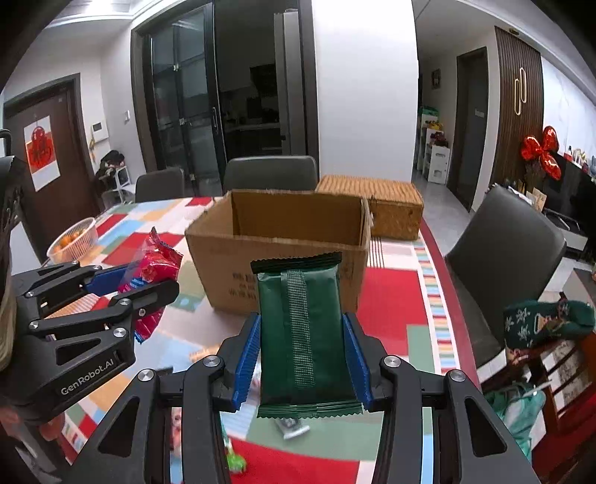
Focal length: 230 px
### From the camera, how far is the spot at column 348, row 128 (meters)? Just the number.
1.193

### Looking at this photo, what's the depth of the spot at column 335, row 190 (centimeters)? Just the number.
51.9

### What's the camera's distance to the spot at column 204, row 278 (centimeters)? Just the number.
31.5

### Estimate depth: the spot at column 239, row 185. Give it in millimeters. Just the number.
840

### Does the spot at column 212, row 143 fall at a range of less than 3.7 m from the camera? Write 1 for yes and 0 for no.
1

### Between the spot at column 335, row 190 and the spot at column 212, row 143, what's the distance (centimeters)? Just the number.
146.8

